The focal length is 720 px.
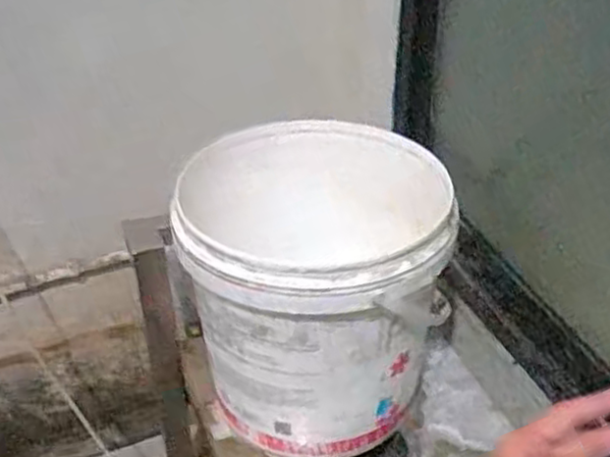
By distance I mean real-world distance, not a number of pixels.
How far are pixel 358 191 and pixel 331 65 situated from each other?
0.43 m

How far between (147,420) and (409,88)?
36.82 inches

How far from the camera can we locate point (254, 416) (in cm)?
83.5

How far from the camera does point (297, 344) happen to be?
732mm

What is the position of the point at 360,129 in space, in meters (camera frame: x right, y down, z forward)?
(0.067, -0.118, 0.880)

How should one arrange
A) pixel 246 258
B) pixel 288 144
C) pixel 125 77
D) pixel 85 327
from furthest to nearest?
pixel 85 327, pixel 125 77, pixel 288 144, pixel 246 258

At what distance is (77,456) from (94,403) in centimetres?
14.6

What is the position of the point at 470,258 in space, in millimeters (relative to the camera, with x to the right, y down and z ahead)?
(244, 46, 1055)

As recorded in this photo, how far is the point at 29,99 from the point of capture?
1112 mm

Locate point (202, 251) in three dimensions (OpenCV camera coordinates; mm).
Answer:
(-101, 24, 715)

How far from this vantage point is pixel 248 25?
3.854ft

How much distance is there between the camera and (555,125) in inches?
41.46

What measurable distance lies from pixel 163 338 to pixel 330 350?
0.77 meters

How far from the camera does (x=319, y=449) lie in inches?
32.78

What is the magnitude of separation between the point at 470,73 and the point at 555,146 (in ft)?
0.55

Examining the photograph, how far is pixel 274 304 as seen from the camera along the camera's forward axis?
27.27 inches

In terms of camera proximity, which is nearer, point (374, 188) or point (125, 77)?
point (374, 188)

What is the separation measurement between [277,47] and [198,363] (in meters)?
0.56

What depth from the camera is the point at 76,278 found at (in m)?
1.36

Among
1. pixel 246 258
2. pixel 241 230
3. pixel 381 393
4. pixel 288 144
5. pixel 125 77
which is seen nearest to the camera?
pixel 246 258

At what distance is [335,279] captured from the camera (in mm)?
676

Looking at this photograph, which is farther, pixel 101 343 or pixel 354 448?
pixel 101 343

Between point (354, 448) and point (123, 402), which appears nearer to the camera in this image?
point (354, 448)
